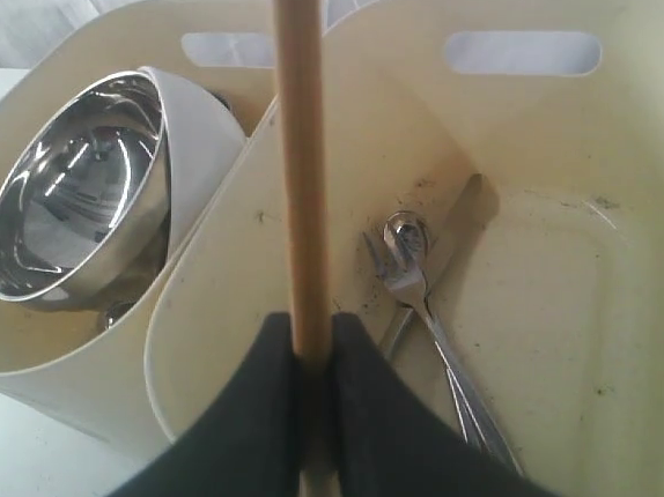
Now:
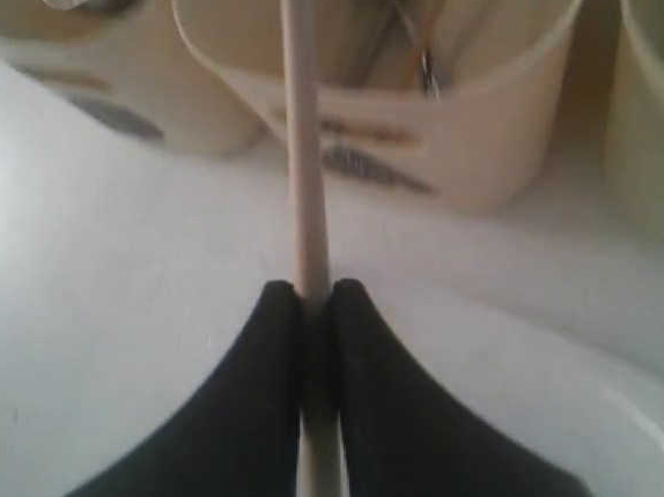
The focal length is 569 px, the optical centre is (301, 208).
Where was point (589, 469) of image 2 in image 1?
out of view
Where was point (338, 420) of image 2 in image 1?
on the gripper
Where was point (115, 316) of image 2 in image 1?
out of view
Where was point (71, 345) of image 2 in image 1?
out of view
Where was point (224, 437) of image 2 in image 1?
on the gripper
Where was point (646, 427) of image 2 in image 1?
out of view
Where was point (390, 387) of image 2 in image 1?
on the gripper
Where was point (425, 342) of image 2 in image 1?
out of view
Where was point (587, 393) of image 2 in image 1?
out of view
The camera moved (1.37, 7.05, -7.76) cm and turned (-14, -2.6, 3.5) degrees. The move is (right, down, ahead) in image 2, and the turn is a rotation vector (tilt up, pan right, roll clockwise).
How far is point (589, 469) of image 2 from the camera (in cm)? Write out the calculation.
Same point in image 1: out of view, so can't triangulate
Depth ≈ 28.4 cm
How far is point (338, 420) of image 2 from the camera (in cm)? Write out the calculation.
Same point in image 1: it moves with the camera, so can't triangulate
Depth ≈ 7.9 cm
